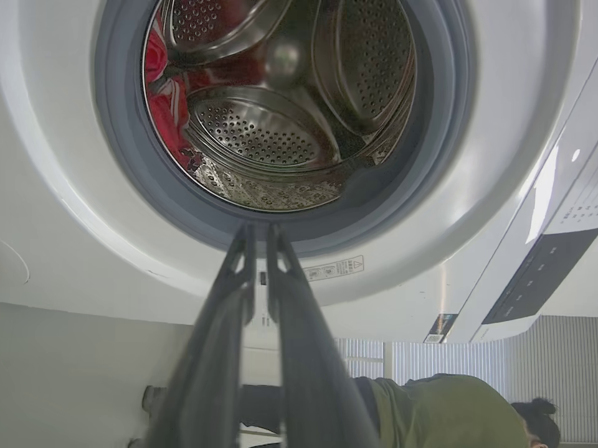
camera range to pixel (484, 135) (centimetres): 29.4
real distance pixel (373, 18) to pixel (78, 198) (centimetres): 56.8
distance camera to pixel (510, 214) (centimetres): 32.7
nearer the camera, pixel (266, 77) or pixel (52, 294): pixel (52, 294)
